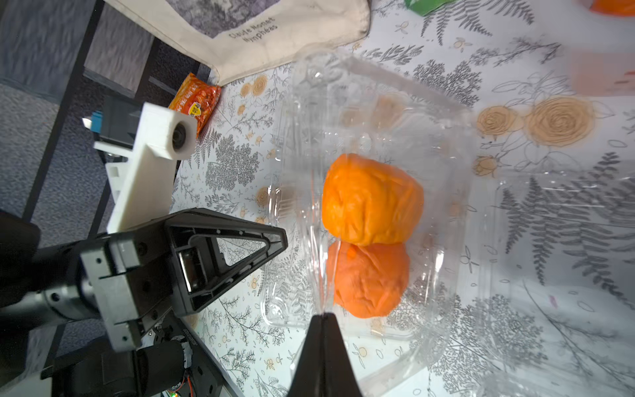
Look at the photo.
From the lens, the point at x=581, y=32 is about eighteen centimetres away.
The actual distance between the point at x=116, y=227 and the point at x=549, y=324 is close to thirty centimetres.
A string stretched from the point at x=293, y=343 to the point at x=133, y=43 would measure sixty-one centimetres.
The camera is separated from the point at x=549, y=324 by sixteen centimetres.
Depth-wise, of the point at x=133, y=43 and the point at x=116, y=227, the nearer is the point at x=116, y=227.
